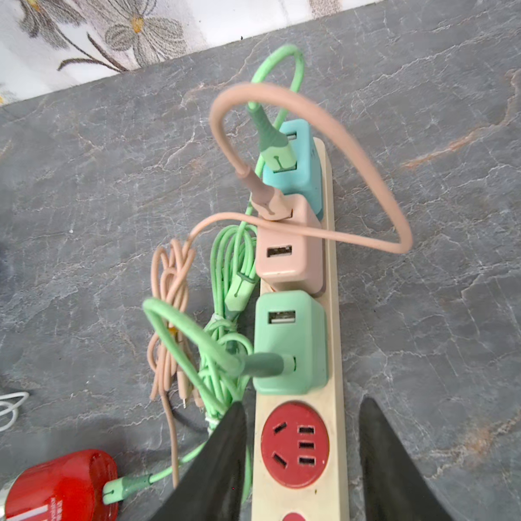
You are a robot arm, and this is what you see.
(1) Left of the end effector or right of it, where's the green plug seen at (277, 153)?
Solution: left
(2) Find the left/right offset of the green adapter seen at (288, 313) relative to the tips of the gripper.
Solution: 0.2 in left
(3) Please report the distance between the lens and the green adapter seen at (288, 313).
Solution: 5.7 in
